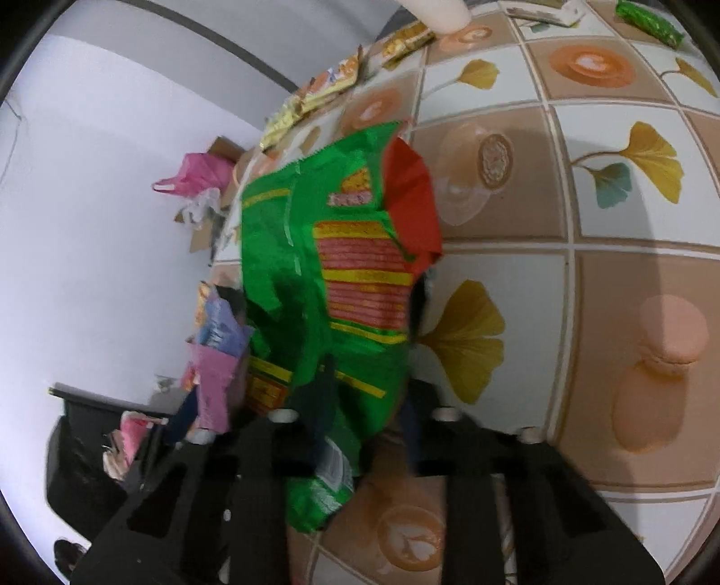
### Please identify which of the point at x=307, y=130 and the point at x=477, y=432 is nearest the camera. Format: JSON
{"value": "point at x=477, y=432"}

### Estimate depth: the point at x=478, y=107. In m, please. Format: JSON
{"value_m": 0.124}

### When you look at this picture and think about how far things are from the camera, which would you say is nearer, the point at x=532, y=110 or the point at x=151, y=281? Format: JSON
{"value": "point at x=532, y=110"}

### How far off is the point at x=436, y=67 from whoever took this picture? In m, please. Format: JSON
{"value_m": 0.154}

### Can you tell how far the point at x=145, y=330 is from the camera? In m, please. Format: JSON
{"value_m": 1.048}

